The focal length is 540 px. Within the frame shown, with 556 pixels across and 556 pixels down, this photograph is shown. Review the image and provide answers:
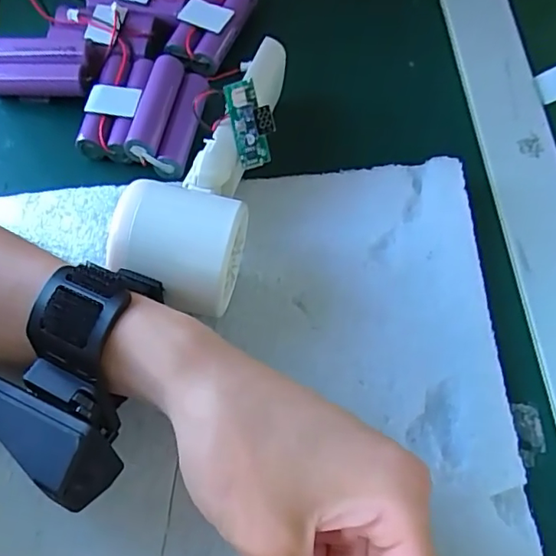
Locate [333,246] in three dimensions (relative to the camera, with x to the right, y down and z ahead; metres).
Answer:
(0.026, -0.014, 0.297)

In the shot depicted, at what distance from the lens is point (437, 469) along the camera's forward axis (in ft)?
0.823

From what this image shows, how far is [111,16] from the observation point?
34.6cm

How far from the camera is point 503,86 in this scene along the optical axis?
1.215 ft

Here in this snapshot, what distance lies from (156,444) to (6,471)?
0.073m

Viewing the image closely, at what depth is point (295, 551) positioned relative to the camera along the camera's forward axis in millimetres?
170

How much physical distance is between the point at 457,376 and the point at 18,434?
0.201 meters

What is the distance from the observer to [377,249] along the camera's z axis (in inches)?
11.77

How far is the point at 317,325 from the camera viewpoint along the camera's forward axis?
278 millimetres

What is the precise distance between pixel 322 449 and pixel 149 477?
9.9 centimetres

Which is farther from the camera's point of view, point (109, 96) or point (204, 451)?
point (109, 96)

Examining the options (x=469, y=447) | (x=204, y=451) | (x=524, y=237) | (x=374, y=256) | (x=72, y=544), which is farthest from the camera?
(x=524, y=237)

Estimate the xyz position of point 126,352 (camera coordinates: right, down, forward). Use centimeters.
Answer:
(-5.6, 2.8, 19.0)

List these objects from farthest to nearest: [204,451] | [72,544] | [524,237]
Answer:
[524,237]
[72,544]
[204,451]

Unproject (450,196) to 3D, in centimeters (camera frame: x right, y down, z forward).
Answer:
(8.6, -4.0, 31.0)

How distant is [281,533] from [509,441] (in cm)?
14.2

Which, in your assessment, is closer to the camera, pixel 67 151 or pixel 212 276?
pixel 212 276

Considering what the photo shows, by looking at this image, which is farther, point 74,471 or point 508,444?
point 508,444

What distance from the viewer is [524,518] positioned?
0.812 feet

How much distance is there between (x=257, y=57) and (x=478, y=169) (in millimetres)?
146

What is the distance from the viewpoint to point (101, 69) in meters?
0.332

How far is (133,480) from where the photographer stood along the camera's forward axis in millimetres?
229

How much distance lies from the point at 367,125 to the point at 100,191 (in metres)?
0.177
